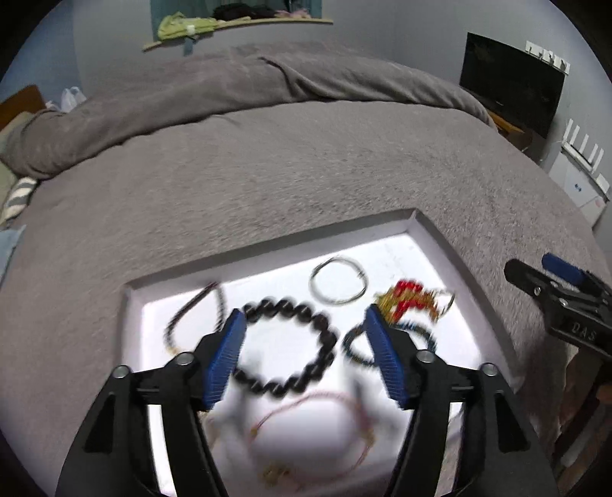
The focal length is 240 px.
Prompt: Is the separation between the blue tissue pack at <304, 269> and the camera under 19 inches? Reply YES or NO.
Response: No blue tissue pack in this image

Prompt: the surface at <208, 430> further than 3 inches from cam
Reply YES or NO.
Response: YES

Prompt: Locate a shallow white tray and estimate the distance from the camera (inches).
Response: <393, 258>, 8 inches

